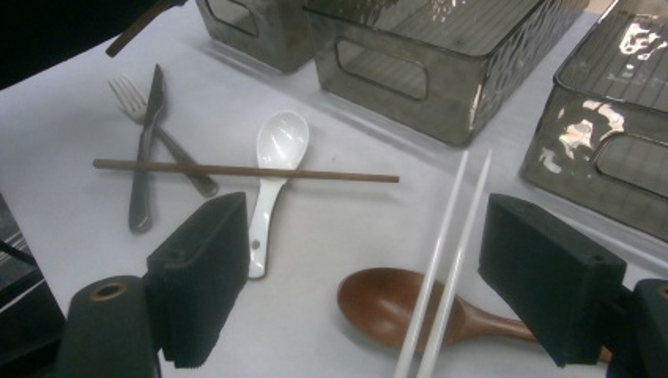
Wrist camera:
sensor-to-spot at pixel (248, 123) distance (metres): 0.309
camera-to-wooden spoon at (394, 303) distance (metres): 0.178
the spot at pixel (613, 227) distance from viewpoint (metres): 0.202
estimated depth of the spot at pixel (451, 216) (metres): 0.224
